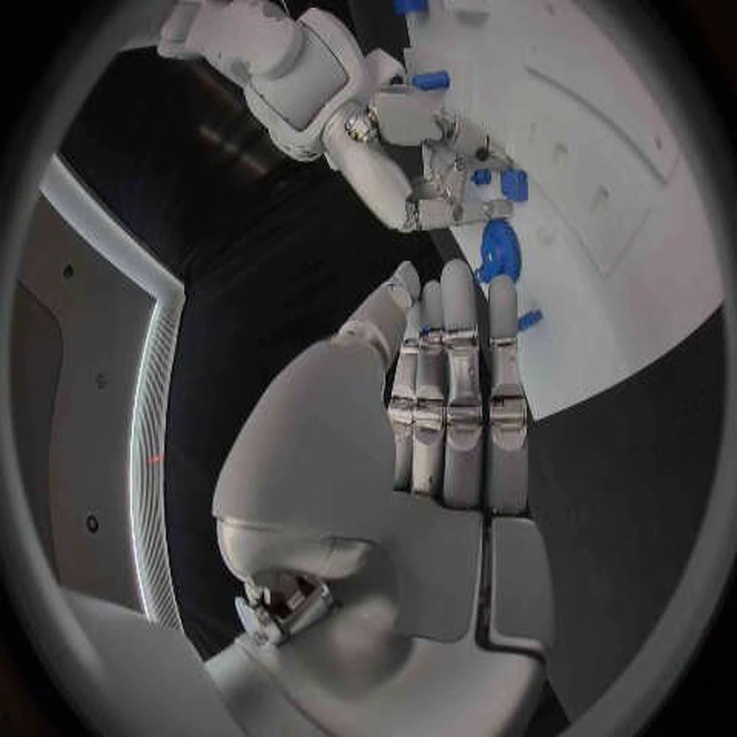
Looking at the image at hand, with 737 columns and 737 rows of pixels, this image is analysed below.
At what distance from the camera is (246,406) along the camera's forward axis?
76.4 centimetres

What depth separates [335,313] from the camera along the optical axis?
0.76 m

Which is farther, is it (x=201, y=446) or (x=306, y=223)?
(x=306, y=223)

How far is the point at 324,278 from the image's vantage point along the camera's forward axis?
2.751ft

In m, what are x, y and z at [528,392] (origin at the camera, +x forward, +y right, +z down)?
(0.195, 0.176, 0.023)

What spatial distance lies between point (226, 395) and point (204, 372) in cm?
26.8

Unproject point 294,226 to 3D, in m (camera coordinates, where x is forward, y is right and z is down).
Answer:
(1.056, -0.451, -0.651)

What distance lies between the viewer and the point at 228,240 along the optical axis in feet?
4.09

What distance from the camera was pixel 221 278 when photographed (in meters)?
1.15

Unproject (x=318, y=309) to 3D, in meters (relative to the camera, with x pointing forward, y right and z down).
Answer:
(0.796, -0.211, -0.182)

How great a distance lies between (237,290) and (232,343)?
302mm

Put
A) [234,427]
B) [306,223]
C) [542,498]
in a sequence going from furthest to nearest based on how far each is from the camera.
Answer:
[306,223] → [234,427] → [542,498]

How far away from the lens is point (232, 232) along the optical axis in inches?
48.51

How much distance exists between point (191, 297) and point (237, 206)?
0.68 meters

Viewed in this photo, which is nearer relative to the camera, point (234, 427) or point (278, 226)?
point (234, 427)

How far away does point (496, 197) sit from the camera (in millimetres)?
156

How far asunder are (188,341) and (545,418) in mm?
1685

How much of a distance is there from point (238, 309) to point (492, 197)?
1167 mm

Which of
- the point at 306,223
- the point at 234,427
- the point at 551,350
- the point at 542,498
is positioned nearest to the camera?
the point at 551,350

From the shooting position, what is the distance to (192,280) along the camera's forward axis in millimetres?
1294

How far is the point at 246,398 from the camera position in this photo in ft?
2.54

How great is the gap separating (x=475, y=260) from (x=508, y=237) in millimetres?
99
